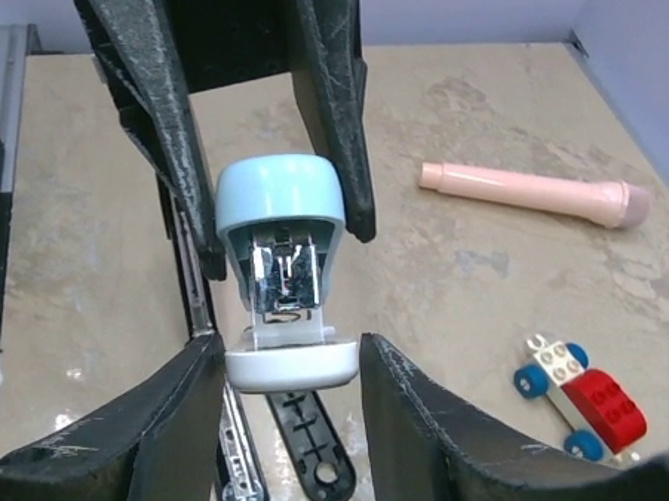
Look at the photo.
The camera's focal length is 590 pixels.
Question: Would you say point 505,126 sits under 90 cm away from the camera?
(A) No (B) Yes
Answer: B

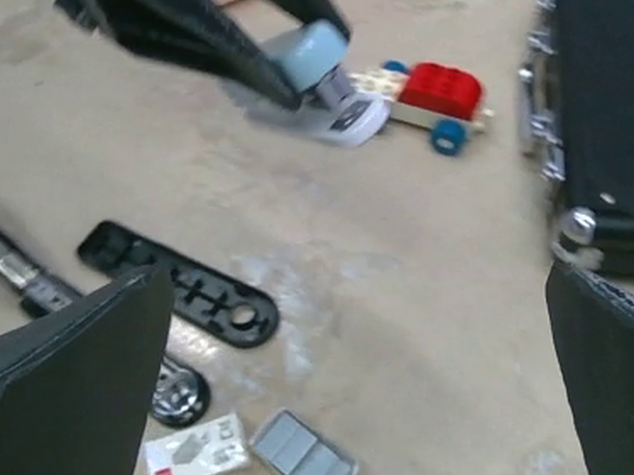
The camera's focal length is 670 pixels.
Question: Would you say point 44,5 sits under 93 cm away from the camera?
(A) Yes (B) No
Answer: A

